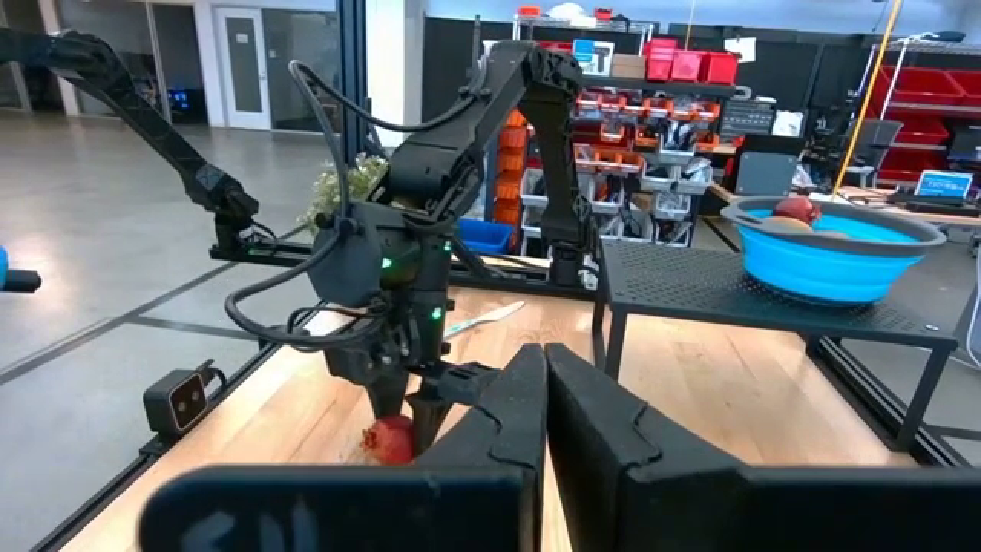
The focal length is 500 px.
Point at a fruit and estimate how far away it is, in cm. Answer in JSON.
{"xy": [387, 437], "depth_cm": 43.5}
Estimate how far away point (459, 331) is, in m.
0.70
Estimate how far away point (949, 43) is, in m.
3.76
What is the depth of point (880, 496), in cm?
3.4
